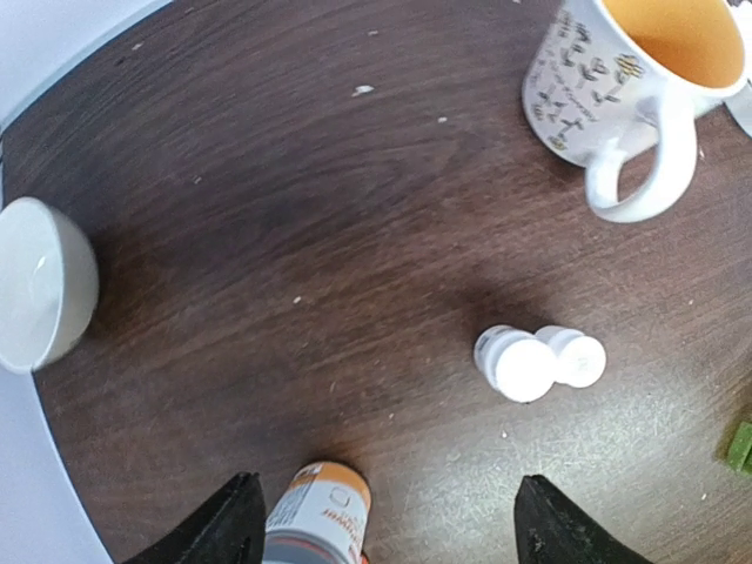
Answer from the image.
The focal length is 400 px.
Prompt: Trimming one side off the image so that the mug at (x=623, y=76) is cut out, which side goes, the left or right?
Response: right

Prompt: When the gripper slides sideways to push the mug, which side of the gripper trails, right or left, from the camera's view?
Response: left

